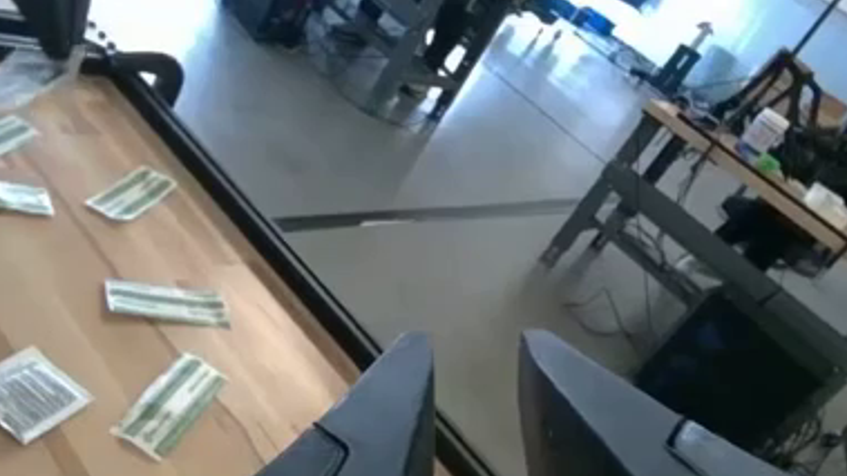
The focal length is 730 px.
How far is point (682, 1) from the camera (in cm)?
433.0
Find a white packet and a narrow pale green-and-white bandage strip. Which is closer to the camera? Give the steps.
White packet: pixel (21, 392), depth ≈ 39.7 cm
Narrow pale green-and-white bandage strip: pixel (182, 394), depth ≈ 45.6 cm
Comparison: 39.7 < 45.6
Closer to the camera: white packet
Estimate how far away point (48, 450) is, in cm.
37.9
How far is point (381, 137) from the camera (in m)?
3.445
